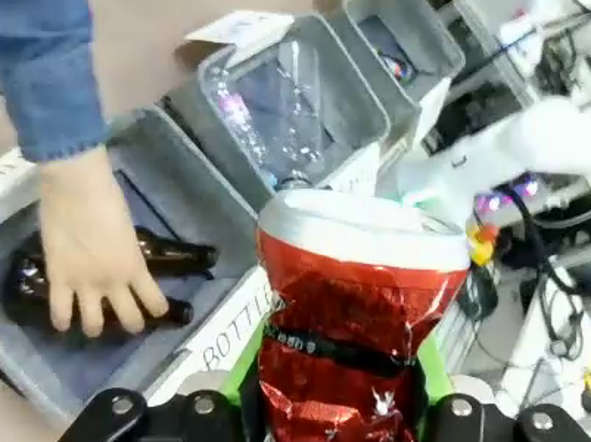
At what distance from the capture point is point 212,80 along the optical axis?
657mm

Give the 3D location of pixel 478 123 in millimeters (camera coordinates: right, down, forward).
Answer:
(973, -521, 2708)

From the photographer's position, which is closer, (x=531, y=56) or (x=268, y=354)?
(x=268, y=354)

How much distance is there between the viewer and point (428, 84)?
1.037 metres

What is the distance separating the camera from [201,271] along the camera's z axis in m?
0.597

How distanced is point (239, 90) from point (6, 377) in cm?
49.9

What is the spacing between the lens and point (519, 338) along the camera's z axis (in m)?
1.108

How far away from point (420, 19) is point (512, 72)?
1090 millimetres

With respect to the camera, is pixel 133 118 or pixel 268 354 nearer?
pixel 268 354

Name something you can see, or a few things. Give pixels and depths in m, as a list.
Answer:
- brown bottle [171, 252]: 0.564 m
- crushed red can [339, 354]: 0.119 m

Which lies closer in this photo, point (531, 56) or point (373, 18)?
point (373, 18)

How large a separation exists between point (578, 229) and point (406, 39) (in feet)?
5.442

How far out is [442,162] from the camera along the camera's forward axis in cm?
105.7

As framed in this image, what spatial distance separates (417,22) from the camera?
1032mm

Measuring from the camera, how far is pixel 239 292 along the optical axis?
525mm

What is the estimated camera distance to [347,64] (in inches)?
31.05

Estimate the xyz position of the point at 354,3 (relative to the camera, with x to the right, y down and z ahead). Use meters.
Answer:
(0.112, -0.416, 0.963)

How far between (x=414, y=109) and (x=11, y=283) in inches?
25.82
